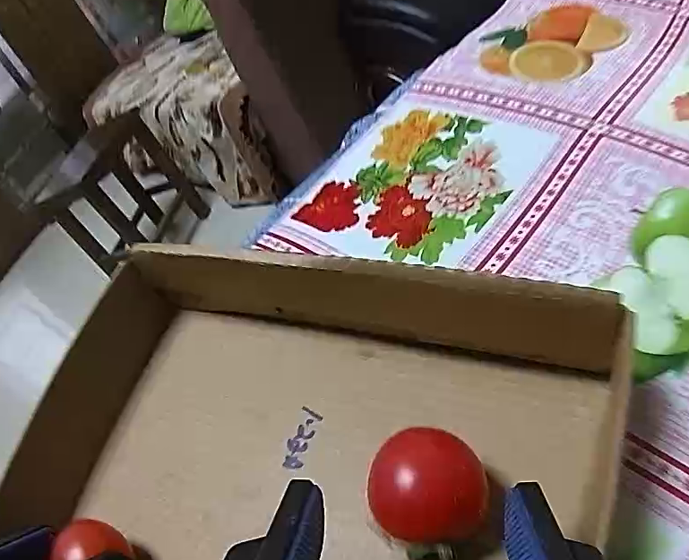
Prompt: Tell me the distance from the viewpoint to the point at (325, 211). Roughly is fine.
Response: It's 10 in away.

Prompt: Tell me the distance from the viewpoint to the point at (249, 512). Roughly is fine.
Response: It's 7 in away.

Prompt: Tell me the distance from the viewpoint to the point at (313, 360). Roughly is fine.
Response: It's 8 in away.

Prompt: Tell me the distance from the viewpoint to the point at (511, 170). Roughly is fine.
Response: It's 9 in away.

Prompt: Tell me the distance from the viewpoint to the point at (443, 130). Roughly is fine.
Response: It's 10 in away.

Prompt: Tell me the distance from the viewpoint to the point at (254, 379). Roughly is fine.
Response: It's 8 in away.

